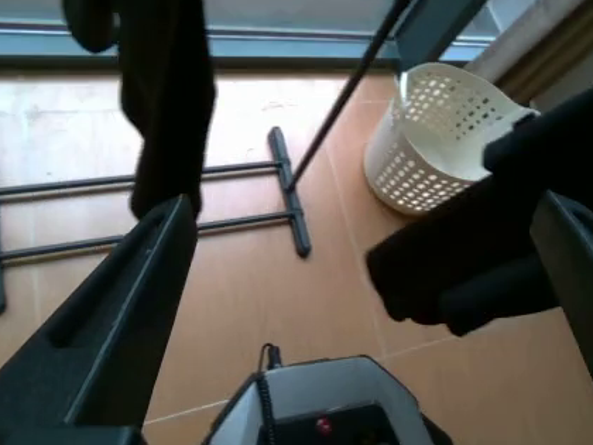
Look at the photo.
Find the distance between the spot at pixel (x=316, y=331) and the camera.
1.27 m from the camera.
Find the distance between the spot at pixel (x=252, y=55) and the camera.
It's 1.49 m away.
Checking: how far is the spot at pixel (x=69, y=127) from the spot at pixel (x=252, y=55)?
I'd say 0.58 m.
What's the camera's distance to the spot at pixel (x=411, y=125)?
Looks like 1.53 m.
